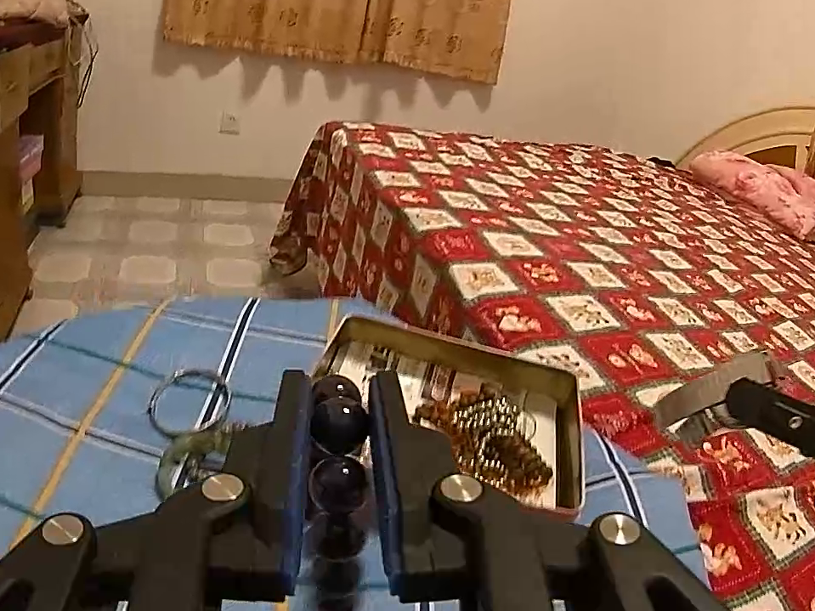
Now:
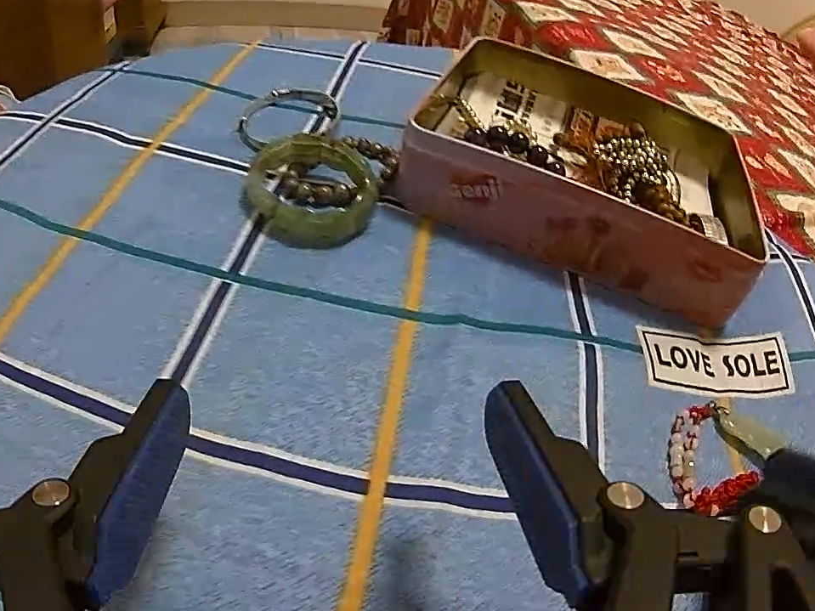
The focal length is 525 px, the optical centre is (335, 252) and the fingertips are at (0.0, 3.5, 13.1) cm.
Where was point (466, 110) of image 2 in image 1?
[340, 376]
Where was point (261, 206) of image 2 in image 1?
[169, 492]
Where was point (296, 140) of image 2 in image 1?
[194, 436]
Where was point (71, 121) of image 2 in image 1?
[12, 399]
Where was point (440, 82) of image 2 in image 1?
[315, 358]
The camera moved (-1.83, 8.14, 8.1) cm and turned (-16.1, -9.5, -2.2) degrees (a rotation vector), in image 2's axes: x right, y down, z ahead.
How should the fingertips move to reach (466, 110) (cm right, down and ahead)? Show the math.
Same point in image 1: (340, 376)
Lens distortion: too large to triangulate
Depth by eye: about 32.9 cm
Right of the camera: about 8.7 cm
Down from the camera: about -9.3 cm
Offset = (right, down, depth) - fingertips = (8.7, -9.3, 32.9) - (0.0, 3.5, 13.1) = (8.7, -12.8, 19.8) cm
Between the fingers? no
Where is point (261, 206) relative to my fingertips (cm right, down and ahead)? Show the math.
Same point in image 1: (169, 492)
Lens distortion: too large to triangulate
Depth by eye: about 24.2 cm
Right of the camera = (x - centre x) * depth / focal length = (261 - 335) * 24.2 / 525 = -3.4 cm
Down from the camera = (y - centre y) * depth / focal length = (206 - 252) * 24.2 / 525 = -2.1 cm
Offset = (right, down, depth) - fingertips = (-3.4, -2.1, 24.2) - (0.0, 3.5, 13.1) = (-3.4, -5.6, 11.1) cm
Between the fingers? no
